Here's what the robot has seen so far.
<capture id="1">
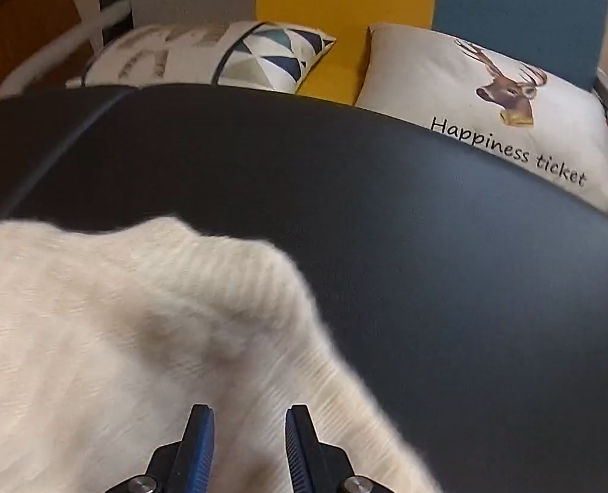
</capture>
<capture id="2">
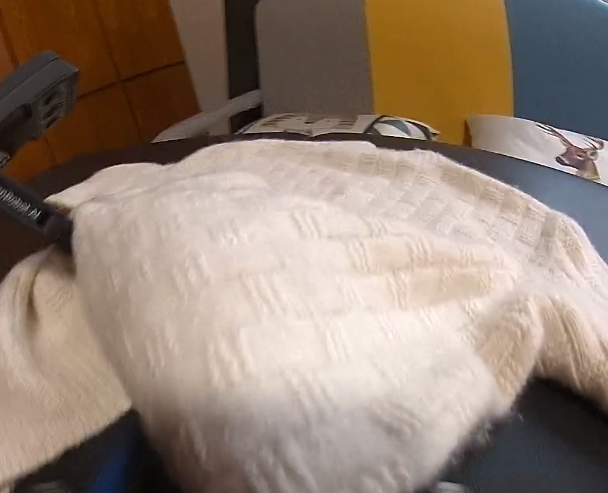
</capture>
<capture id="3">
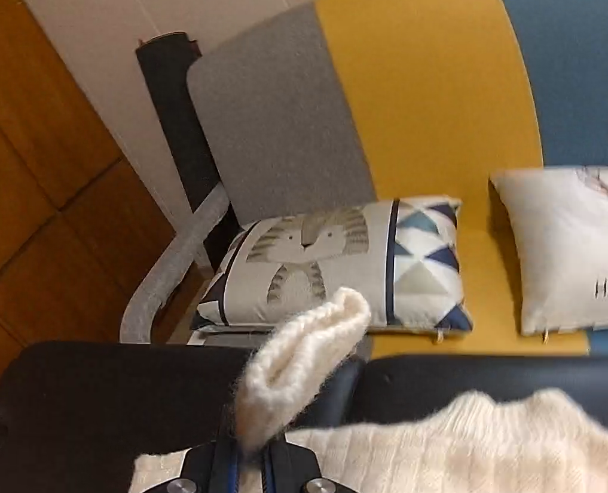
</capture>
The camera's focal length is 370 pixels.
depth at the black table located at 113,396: 43 centimetres
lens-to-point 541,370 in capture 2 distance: 14 centimetres
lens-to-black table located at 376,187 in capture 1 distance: 26 centimetres
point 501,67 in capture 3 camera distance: 56 centimetres
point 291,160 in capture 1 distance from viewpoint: 28 centimetres
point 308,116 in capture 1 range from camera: 32 centimetres
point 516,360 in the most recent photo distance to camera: 29 centimetres
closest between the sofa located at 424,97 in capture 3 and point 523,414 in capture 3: point 523,414 in capture 3
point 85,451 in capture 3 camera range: 36 centimetres
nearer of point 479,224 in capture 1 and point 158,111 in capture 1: point 479,224 in capture 1
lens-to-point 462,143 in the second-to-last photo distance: 87 centimetres
